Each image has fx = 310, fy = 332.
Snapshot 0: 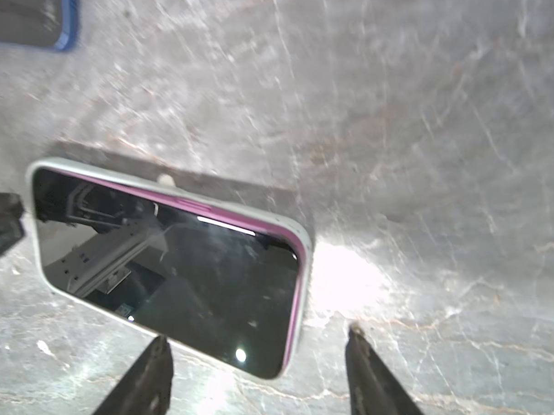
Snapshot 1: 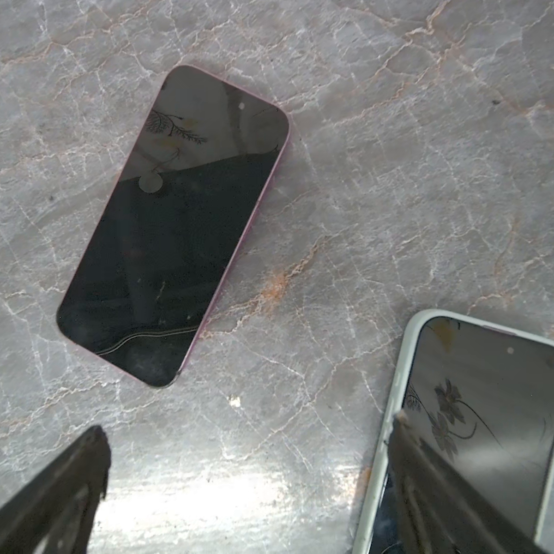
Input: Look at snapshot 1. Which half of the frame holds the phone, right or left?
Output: left
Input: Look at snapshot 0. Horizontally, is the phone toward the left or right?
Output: left
